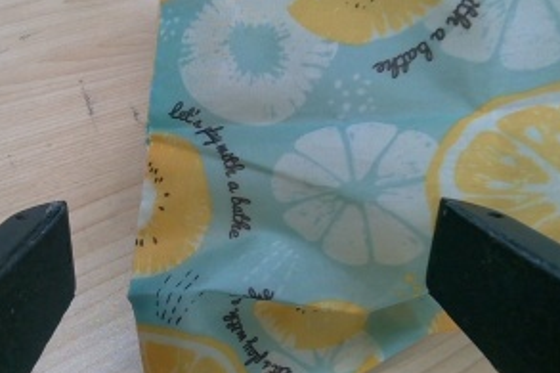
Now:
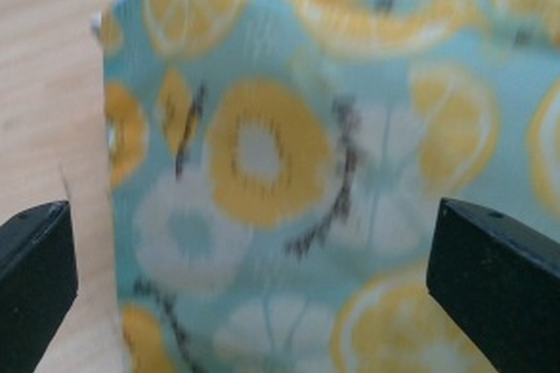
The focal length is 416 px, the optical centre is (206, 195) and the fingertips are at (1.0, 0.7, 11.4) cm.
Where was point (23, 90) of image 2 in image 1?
[42, 5]
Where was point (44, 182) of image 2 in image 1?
[63, 95]
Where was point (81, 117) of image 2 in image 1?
[105, 35]
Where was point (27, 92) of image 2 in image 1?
[45, 6]
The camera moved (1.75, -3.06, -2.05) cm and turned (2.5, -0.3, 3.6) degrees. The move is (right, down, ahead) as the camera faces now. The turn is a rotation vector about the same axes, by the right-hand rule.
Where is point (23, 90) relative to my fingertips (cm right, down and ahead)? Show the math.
Same point in image 1: (42, 5)
Lens distortion: small
Corrected for the turn = (42, 5) rotated by (-2.5, 0.3, -3.6) degrees = (37, 37)
Parallax in y = 37 − 90 = -53 px
Pixels from centre = 37 − 195 = -158 px
Depth = (focal length × move down − pixels from centre × move ahead) / parallax = (416 × (-3.06) − (-158) × (-2.05)) / (-53) = (-1272.96 − 323.9) / (-53) = -1596.86 / (-53) = 30.1 cm
Right of the camera = (x − centre x) × depth / focal length = (23 − 206) × 30.1 / 416 = -13.2 cm
Down from the camera = (y − centre y) × depth / focal length = (90 − 195) × 30.1 / 416 = -7.6 cm
Offset = (right, down, depth) − fingertips = (-13.2, -7.6, 30.1) − (1.0, 0.7, 11.4) = (-14.2, -8.3, 18.7) cm
If I closed now, would that point be between the fingertips? no
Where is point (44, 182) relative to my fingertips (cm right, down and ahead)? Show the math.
Same point in image 1: (63, 95)
Lens distortion: small
Corrected for the turn = (63, 95) rotated by (-2.5, 0.3, -3.6) degrees = (61, 123)
Parallax in y = 123 − 182 = -59 px
Pixels from centre = 123 − 195 = -72 px
Depth = (focal length × move down − pixels from centre × move ahead) / parallax = (416 × (-3.06) − (-72) × (-2.05)) / (-59) = (-1272.96 − 147.6) / (-59) = -1420.56 / (-59) = 24.1 cm
Right of the camera = (x − centre x) × depth / focal length = (44 − 206) × 24.1 / 416 = -9.4 cm
Down from the camera = (y − centre y) × depth / focal length = (182 − 195) × 24.1 / 416 = -0.8 cm
Offset = (right, down, depth) − fingertips = (-9.4, -0.8, 24.1) − (1.0, 0.7, 11.4) = (-10.4, -1.5, 12.7) cm
If I closed now, would that point be between the fingertips? no
